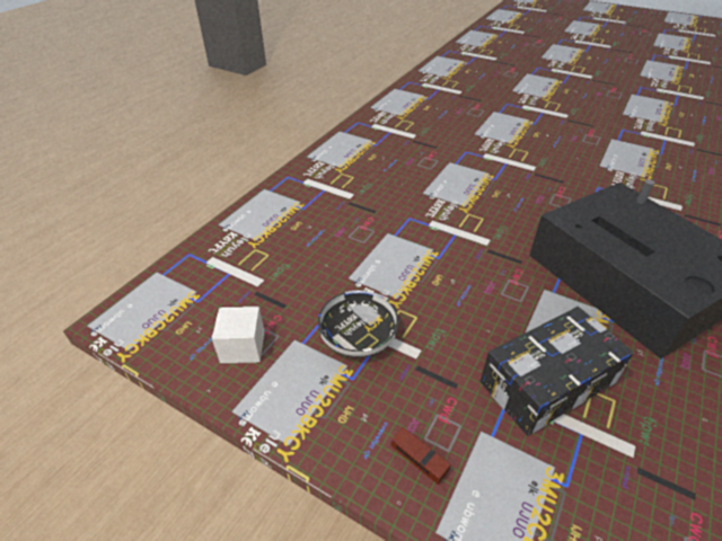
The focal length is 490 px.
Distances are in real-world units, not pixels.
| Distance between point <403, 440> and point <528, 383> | 14 cm |
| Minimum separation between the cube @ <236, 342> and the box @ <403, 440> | 18 cm |
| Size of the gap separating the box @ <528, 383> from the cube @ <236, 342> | 26 cm |
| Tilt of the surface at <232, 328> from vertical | 90 deg |
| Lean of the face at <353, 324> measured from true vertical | 90 deg |
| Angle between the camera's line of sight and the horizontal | 43 deg |
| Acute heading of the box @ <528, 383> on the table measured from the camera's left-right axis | 29 deg |
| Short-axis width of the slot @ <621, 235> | 2 cm |
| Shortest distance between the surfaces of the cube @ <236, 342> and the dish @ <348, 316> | 7 cm |
